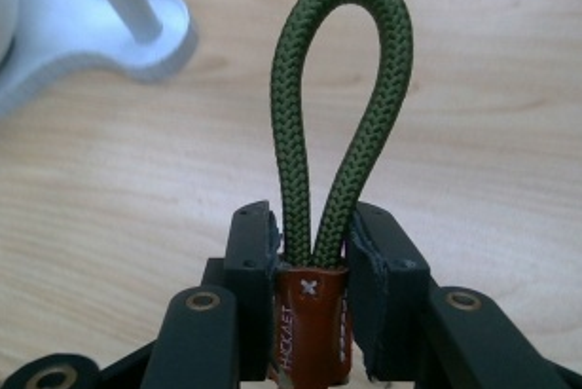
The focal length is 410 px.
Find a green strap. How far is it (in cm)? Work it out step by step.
Position in the image: (306, 21)
Endpoints: (273, 127), (391, 127)
Span in pixels = 391 - 273 = 118 px
True span ≈ 2.3 cm
Depth = focal length * true span / span in pixels = 410 * 2.3 / 118 = 8.0 cm
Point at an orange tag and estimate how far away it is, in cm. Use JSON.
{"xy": [311, 365], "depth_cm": 9.0}
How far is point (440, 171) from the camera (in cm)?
21.6
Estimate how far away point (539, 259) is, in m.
0.196
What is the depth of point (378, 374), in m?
0.079
